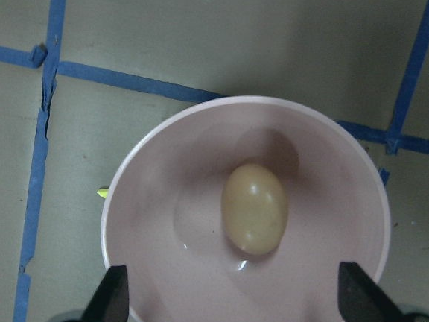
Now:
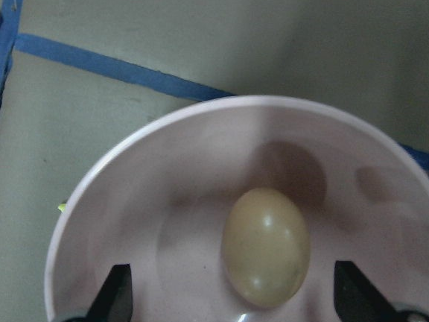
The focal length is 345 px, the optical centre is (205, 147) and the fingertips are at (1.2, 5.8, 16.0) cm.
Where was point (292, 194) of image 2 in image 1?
[274, 169]
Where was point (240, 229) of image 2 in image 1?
[234, 197]
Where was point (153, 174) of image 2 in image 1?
[168, 159]
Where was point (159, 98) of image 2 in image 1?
[169, 102]
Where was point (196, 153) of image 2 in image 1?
[199, 142]
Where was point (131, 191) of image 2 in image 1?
[153, 175]
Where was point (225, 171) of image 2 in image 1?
[222, 154]
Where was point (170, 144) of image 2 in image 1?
[179, 136]
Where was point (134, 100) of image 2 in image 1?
[150, 105]
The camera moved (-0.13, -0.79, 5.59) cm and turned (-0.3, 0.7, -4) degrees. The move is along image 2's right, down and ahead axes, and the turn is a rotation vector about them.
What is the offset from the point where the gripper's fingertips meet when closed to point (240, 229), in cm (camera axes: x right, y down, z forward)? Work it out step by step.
Match in image 1: (234, 197)
Lens distortion: small
Corrected for the turn = (234, 197) rotated by (0.3, -0.7, 4) degrees = (226, 197)
Shift in y = 197 - 229 = -32 px
Pixels from centre = 197 - 147 = 50 px
Depth = (focal length · move down - pixels from centre · move ahead) / shift = (345 · (-0.79) - 50 · 5.59) / (-32) = (-272.55 - 279.5) / (-32) = -552.05 / (-32) = 17.3 cm
Right of the camera = (x - centre x) · depth / focal length = (240 - 205) · 17.3 / 345 = 1.8 cm
Down from the camera = (y - centre y) · depth / focal length = (229 - 147) · 17.3 / 345 = 4.1 cm
Offset = (right, down, depth) - fingertips = (1.8, 4.1, 17.3) - (1.2, 5.8, 16.0) = (0.6, -1.7, 1.3) cm
Between the fingers? maybe
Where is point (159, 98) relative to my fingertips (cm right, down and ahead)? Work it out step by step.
Match in image 1: (169, 102)
Lens distortion: small
Corrected for the turn = (169, 102) rotated by (0.3, -0.7, 4) degrees = (168, 98)
Shift in x = 168 - 159 = 9 px, too small to triangulate
Depth ≈ 18.1 cm
Right of the camera = (x - centre x) · depth / focal length = (159 - 205) · 18.1 / 345 = -2.4 cm
Down from the camera = (y - centre y) · depth / focal length = (98 - 147) · 18.1 / 345 = -2.6 cm
Offset = (right, down, depth) - fingertips = (-2.4, -2.6, 18.1) - (1.2, 5.8, 16.0) = (-3.6, -8.4, 2.1) cm
Between the fingers? no
